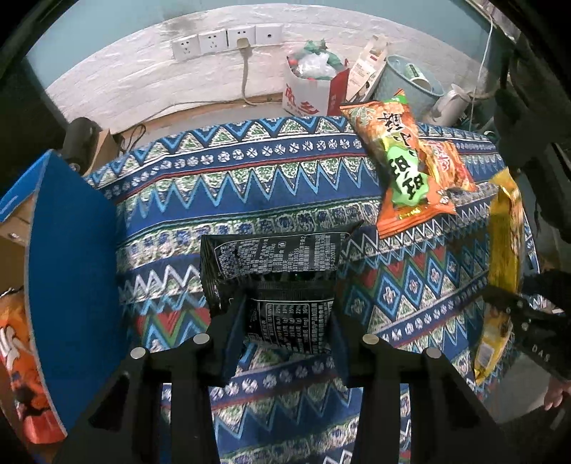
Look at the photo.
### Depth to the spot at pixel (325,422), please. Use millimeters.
Approx. 143 millimeters.

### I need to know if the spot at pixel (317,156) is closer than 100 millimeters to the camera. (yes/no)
No.

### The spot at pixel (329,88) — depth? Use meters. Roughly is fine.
Approx. 0.47 meters.

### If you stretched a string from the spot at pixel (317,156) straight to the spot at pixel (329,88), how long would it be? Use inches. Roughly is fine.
Approx. 17 inches.

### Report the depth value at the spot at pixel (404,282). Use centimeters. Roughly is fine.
Approx. 20 centimeters.

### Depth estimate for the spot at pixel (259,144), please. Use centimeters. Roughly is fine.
Approx. 20 centimeters.

